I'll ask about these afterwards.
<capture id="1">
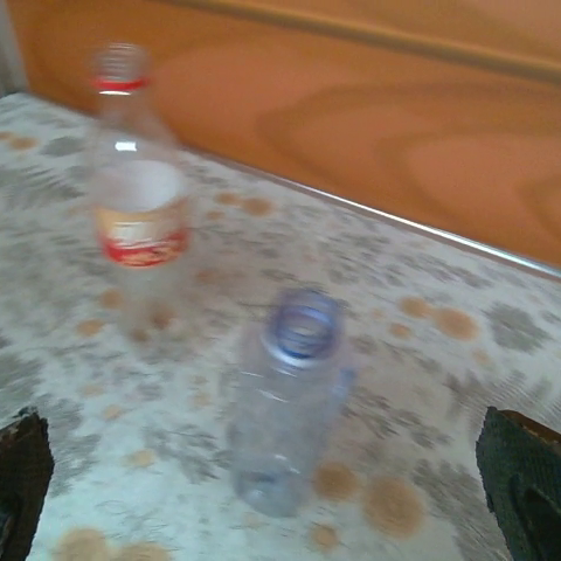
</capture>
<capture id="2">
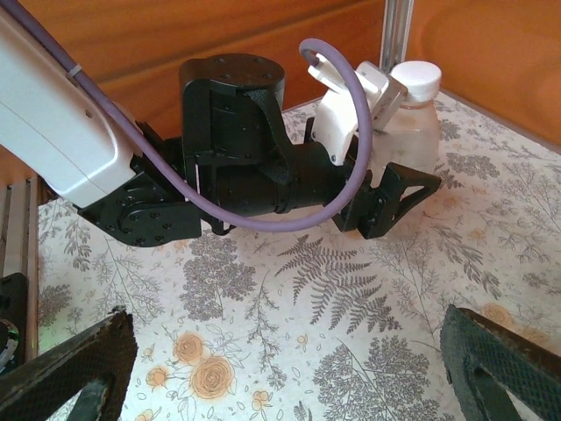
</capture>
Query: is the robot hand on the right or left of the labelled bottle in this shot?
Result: Left.
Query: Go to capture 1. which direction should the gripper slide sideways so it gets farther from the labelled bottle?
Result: Right.
